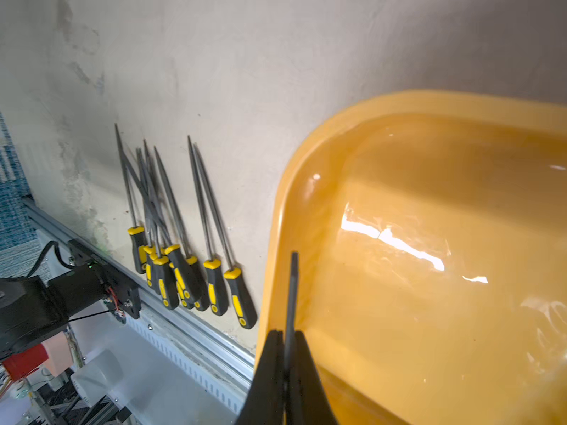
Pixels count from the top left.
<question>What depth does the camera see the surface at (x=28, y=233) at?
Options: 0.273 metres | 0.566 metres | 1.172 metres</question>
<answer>0.566 metres</answer>
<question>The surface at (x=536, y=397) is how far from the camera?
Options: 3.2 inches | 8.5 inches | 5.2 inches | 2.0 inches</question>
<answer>5.2 inches</answer>
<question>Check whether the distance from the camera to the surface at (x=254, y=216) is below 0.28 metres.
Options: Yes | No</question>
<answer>Yes</answer>
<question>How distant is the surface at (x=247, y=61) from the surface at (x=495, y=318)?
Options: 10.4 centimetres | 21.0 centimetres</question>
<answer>21.0 centimetres</answer>
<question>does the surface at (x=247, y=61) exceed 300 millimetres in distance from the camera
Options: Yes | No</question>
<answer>No</answer>
